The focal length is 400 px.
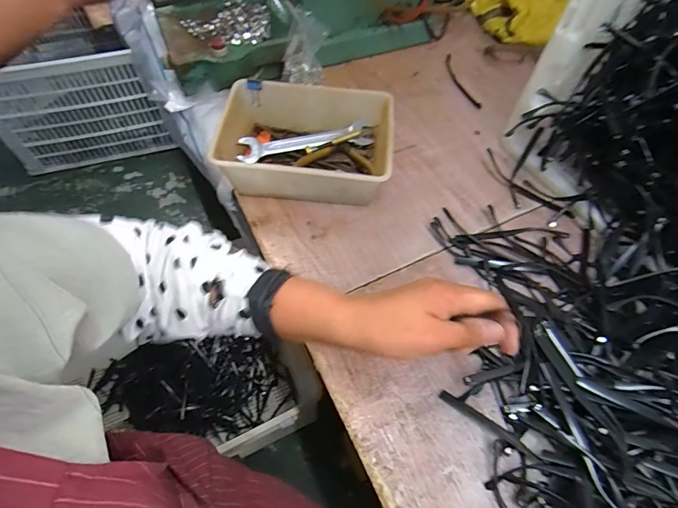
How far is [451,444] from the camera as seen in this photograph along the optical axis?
0.361 metres

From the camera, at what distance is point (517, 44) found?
688 mm

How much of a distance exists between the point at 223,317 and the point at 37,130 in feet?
4.801

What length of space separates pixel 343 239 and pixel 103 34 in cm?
158.6

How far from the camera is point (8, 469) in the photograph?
0.185 meters

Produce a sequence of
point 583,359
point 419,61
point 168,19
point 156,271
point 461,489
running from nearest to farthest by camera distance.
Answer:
point 156,271 < point 461,489 < point 583,359 < point 168,19 < point 419,61

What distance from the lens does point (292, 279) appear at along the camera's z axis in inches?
12.31

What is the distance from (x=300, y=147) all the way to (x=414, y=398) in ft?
1.068

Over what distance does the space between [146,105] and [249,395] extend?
1.012m

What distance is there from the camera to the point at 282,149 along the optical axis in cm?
51.2

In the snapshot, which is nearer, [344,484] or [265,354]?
[344,484]

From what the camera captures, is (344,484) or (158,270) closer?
(158,270)

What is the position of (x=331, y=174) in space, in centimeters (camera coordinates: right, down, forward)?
(-0.8, -8.9, 45.0)

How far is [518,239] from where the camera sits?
476mm

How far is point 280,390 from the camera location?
1083 mm

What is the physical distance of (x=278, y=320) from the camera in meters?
0.305

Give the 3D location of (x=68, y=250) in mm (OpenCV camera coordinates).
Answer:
(-172, -2, 260)

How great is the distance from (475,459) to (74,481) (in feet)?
0.993

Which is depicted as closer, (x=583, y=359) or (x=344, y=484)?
(x=583, y=359)

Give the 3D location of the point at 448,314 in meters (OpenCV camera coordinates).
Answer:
(0.078, 0.043, 0.285)

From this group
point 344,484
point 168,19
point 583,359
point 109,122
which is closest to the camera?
point 583,359

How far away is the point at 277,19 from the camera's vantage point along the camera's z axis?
607 mm

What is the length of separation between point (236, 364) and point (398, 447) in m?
0.786
